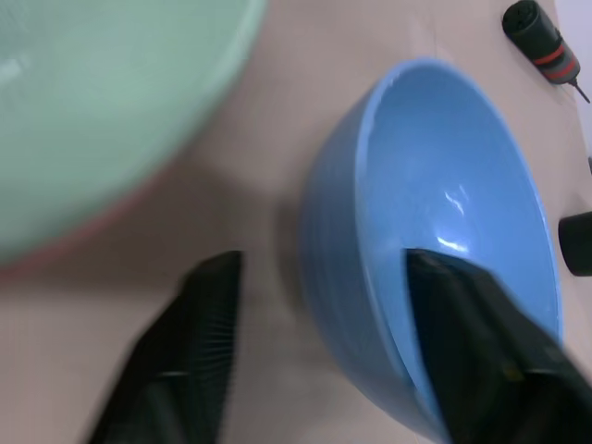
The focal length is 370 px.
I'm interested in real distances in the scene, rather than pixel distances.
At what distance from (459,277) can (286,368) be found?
0.07 m

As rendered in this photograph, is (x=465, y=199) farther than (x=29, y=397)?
Yes

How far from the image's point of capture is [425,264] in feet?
0.28

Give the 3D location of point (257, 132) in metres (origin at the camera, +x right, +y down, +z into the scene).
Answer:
(-0.013, -0.035, 0.142)

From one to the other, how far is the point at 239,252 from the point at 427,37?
250 millimetres

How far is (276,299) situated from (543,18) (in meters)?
0.43

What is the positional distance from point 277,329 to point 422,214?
10.6cm

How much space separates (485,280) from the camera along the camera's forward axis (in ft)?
0.24

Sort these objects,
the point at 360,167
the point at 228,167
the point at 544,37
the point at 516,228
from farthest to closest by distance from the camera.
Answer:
1. the point at 544,37
2. the point at 516,228
3. the point at 228,167
4. the point at 360,167

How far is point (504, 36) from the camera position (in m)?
0.40

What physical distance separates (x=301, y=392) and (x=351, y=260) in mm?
59

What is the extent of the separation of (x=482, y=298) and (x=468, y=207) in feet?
0.46

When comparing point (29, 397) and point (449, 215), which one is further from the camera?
point (449, 215)

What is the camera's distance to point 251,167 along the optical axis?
13.7cm

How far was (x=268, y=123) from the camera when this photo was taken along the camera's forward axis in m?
0.15

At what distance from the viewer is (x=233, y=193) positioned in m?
0.13

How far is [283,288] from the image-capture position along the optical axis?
0.440ft

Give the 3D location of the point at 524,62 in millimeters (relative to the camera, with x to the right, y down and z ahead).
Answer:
(277, -188, 425)

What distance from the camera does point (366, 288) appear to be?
0.09 metres

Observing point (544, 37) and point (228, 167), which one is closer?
point (228, 167)

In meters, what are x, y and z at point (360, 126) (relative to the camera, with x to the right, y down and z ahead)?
(0.019, -0.026, 0.098)

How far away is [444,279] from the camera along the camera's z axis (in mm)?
77

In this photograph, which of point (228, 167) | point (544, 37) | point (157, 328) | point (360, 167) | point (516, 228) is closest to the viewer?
point (157, 328)
